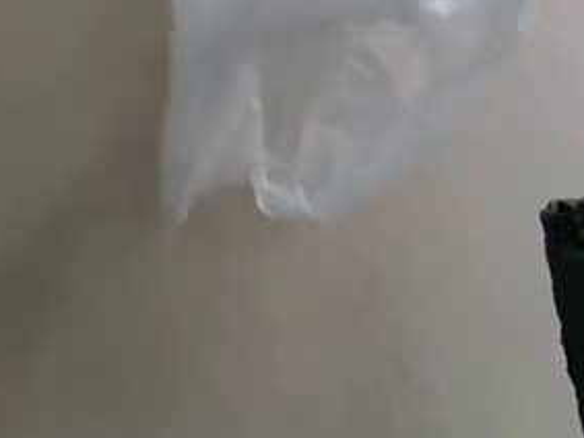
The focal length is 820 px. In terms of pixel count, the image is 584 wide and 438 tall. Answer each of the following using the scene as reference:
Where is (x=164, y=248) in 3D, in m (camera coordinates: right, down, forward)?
(-0.021, 0.005, 0.131)

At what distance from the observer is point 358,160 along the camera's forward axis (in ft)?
0.384

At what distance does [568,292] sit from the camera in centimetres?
10.0

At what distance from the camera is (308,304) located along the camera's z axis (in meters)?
0.133

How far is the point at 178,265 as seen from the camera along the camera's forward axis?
0.427ft

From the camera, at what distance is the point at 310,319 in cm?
13.2

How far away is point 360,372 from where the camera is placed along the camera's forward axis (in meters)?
0.129

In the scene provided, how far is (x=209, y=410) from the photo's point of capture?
12.1cm

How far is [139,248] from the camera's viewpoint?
0.423 ft

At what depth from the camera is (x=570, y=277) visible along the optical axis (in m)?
0.099
